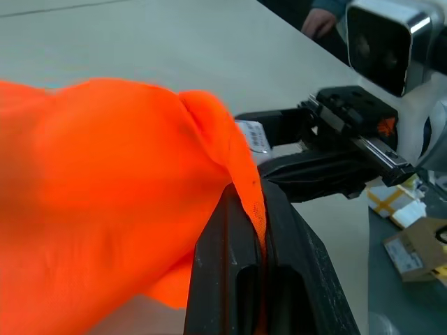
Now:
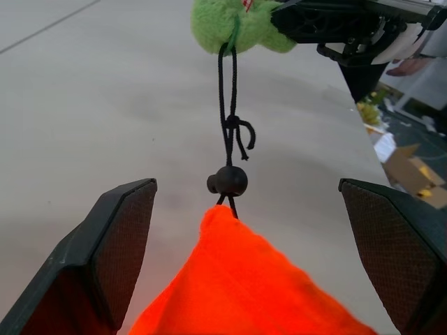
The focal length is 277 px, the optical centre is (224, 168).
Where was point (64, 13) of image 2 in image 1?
out of view
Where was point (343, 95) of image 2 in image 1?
hidden
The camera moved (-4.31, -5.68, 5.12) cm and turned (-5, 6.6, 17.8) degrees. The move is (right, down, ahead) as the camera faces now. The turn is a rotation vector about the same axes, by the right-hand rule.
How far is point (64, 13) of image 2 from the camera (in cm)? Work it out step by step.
Match in image 1: out of view, so can't triangulate
Estimated depth: about 31.4 cm
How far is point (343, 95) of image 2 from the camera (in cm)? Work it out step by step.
Match in image 1: hidden, so can't triangulate
Estimated depth: about 41.7 cm
